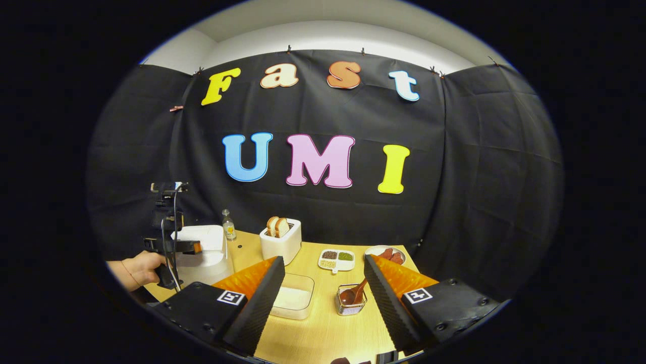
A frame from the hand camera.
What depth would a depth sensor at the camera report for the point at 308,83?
76.8 cm

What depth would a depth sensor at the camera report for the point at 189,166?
73.5 cm

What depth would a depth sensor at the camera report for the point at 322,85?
77.0 cm

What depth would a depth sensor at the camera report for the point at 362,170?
84.3 cm

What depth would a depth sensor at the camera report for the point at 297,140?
83.2 cm

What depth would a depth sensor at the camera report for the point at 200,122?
73.4 cm

